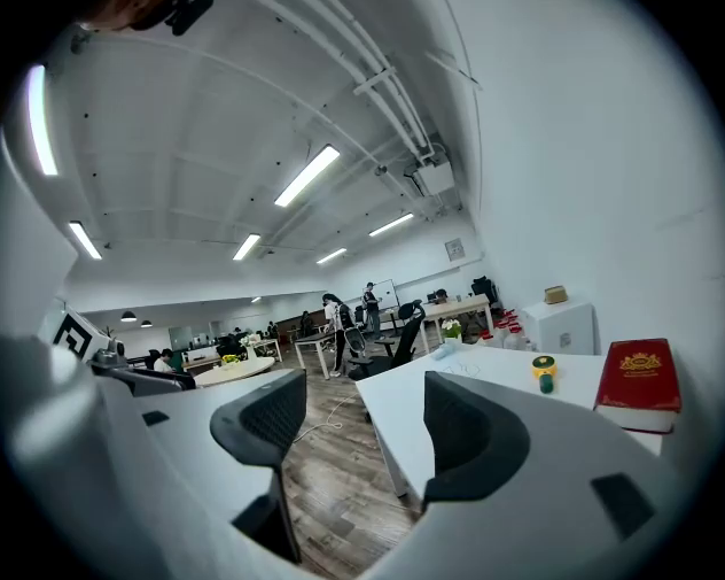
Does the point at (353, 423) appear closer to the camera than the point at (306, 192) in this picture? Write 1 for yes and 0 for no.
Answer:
1
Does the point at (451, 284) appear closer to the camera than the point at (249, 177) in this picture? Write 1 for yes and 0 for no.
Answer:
0
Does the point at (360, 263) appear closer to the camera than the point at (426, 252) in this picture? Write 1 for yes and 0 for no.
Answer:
0
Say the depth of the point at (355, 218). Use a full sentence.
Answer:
The distance from the camera to the point at (355, 218) comes out to 4.50 m.
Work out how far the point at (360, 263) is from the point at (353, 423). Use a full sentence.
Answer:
From the point at (360, 263) to the point at (353, 423) it is 4.89 m.
